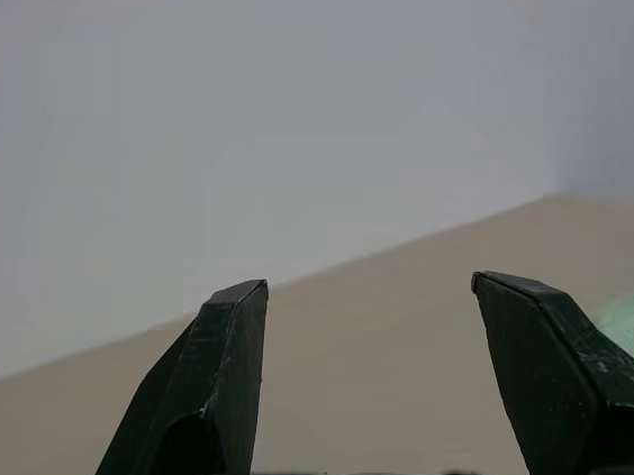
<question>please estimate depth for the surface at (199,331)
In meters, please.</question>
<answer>The surface at (199,331) lies at roughly 0.072 m from the camera.</answer>
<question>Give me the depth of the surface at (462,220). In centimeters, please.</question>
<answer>The surface at (462,220) is at a depth of 80.9 cm.</answer>
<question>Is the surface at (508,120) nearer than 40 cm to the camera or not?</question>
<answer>Nope</answer>
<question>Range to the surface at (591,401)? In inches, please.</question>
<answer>The z-distance from the camera to the surface at (591,401) is 2.3 in.</answer>
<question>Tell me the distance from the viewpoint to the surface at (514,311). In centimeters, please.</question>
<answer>Along the camera's viewing axis, the surface at (514,311) is 8.3 cm out.</answer>
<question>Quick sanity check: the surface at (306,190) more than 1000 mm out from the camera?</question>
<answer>Nope</answer>
